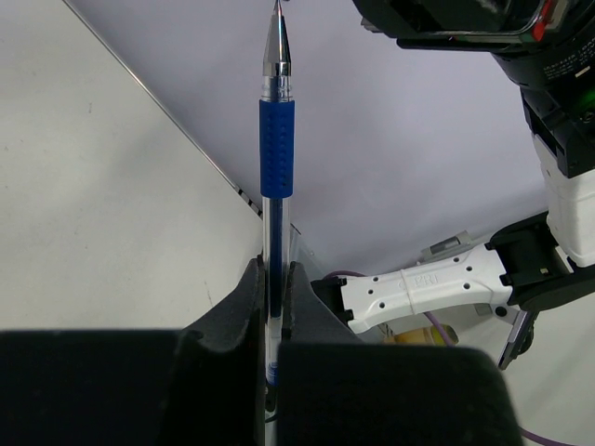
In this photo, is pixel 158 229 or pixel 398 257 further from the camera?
pixel 398 257

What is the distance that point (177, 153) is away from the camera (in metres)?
0.567

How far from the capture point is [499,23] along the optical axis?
114 mm

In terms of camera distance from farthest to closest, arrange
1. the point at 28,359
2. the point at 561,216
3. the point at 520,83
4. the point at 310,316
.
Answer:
the point at 561,216
the point at 520,83
the point at 310,316
the point at 28,359

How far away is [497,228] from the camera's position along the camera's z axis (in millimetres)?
748

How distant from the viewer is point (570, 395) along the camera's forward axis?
115.3cm

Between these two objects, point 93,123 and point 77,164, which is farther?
point 93,123

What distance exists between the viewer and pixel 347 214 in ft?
2.494

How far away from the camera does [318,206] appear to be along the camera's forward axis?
75.5cm

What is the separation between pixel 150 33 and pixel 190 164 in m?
0.219

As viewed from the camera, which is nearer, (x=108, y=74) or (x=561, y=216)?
(x=561, y=216)

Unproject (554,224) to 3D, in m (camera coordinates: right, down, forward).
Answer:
(0.261, -0.001, 0.363)

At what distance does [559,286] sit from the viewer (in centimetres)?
38.3

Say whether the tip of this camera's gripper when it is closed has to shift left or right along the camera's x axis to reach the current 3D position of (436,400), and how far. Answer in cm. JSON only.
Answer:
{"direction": "right", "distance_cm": 1.8}

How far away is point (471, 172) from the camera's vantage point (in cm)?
67.6

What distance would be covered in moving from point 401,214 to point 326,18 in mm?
393

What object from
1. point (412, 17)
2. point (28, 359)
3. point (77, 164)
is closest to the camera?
point (28, 359)

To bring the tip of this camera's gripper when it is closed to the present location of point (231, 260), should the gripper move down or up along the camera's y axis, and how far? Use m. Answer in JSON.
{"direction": "down", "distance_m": 0.037}

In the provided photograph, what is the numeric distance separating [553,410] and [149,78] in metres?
1.529

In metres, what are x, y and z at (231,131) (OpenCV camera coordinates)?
(-0.118, -0.172, 0.667)

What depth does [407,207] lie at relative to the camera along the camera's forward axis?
0.737 metres

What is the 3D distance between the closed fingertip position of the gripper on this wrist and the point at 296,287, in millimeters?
38

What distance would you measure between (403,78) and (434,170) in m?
0.186

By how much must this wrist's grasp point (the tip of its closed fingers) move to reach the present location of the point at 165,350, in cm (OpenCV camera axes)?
(-0.6, -0.6, -11.5)

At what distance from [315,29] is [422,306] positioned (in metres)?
0.432

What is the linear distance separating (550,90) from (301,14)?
42.7 cm

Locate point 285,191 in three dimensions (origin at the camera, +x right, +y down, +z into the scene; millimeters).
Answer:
(-3, -11, 116)
